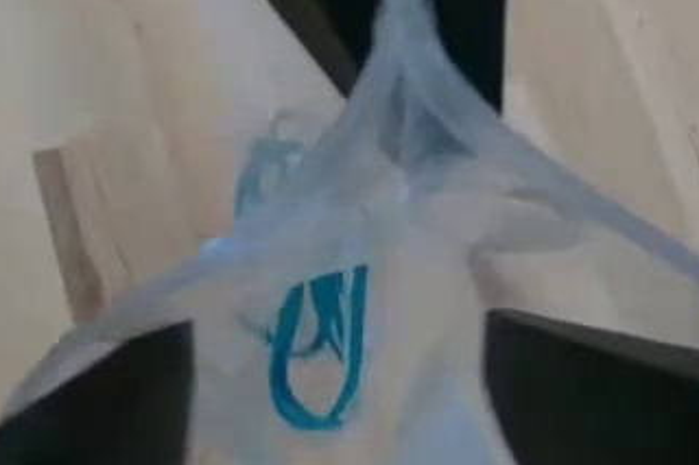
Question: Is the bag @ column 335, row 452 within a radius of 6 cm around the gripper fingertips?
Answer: no

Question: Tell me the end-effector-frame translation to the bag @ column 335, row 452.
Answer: right 1.0 cm, down 9.5 cm, forward 8.9 cm

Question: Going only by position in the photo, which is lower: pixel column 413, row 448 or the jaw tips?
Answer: pixel column 413, row 448

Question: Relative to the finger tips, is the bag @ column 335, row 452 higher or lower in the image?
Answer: lower

